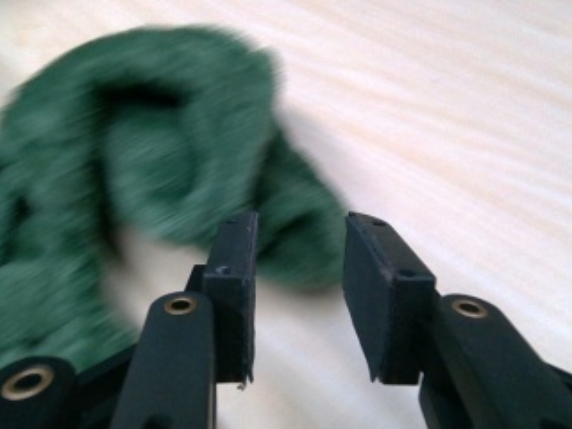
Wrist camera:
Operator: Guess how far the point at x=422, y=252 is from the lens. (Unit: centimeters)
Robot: 18.5 centimetres
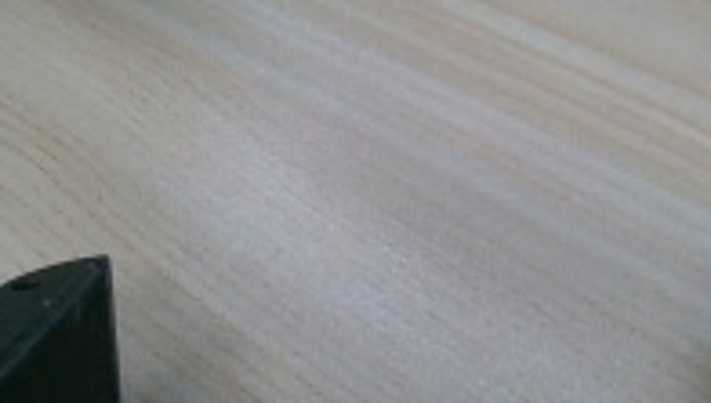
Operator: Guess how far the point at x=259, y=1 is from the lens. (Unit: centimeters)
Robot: 13.8 centimetres
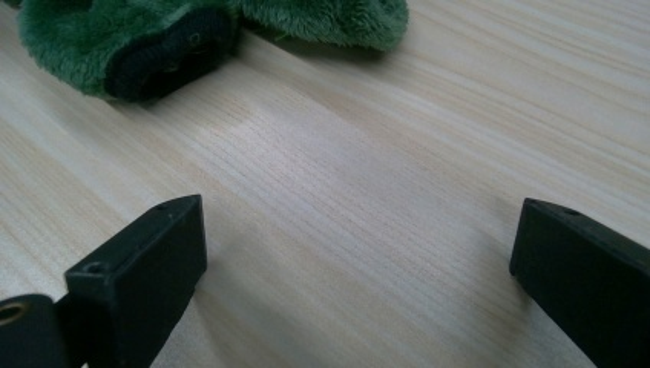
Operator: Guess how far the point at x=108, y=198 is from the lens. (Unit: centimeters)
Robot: 10.9 centimetres
